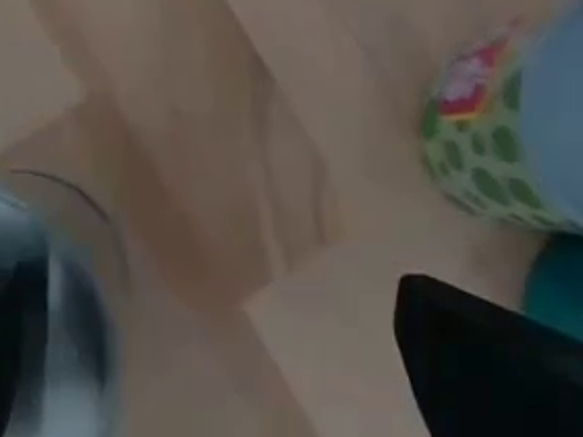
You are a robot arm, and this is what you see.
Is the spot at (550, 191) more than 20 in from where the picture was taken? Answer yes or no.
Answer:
no
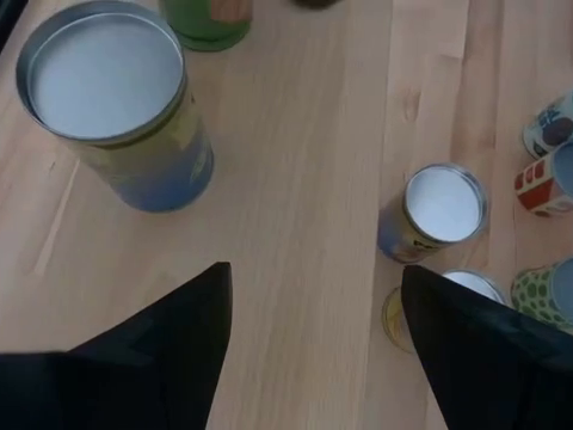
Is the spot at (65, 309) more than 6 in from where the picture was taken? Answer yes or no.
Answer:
yes
